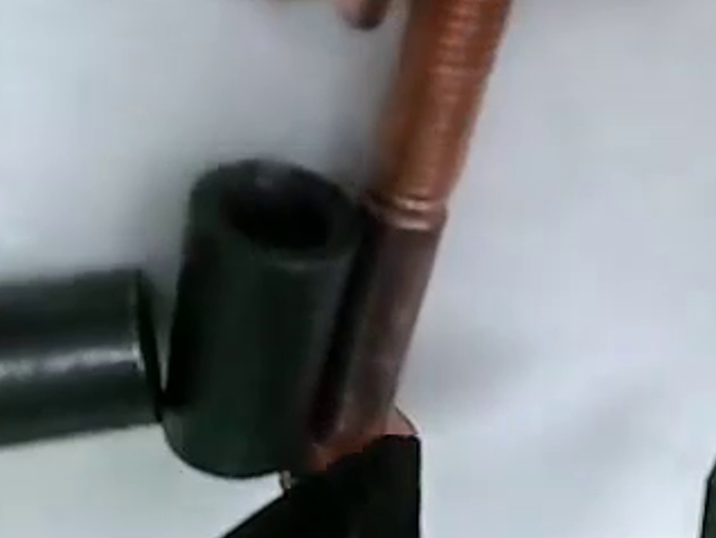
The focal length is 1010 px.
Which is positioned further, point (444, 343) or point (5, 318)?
point (444, 343)

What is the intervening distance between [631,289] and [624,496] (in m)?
0.051

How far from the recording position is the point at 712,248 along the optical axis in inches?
5.56

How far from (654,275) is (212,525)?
79mm

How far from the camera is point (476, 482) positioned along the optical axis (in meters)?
0.167

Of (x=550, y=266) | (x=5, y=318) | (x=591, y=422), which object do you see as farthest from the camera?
(x=591, y=422)

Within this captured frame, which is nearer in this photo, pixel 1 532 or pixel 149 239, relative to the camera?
pixel 149 239

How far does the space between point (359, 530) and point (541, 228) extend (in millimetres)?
47

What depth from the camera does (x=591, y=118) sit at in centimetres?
12.3

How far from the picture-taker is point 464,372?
149 millimetres

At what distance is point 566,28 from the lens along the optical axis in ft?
0.378

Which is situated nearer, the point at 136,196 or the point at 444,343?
the point at 136,196

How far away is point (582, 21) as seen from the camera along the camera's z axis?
115 millimetres

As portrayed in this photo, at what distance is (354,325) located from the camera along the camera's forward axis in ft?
0.398

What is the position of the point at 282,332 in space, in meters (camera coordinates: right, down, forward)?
(-0.008, 0.007, 0.112)

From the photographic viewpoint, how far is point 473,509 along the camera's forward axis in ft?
0.562

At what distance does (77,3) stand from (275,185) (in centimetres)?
2.6

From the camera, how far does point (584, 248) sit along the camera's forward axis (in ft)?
0.449

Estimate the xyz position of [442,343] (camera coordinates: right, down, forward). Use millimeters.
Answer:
(12, 11, 144)

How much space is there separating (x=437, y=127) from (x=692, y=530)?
0.387 ft

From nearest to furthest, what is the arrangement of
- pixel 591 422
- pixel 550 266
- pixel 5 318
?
pixel 5 318
pixel 550 266
pixel 591 422

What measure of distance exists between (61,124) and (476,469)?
8.7cm

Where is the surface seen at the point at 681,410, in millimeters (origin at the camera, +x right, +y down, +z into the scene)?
(54, 24, 164)
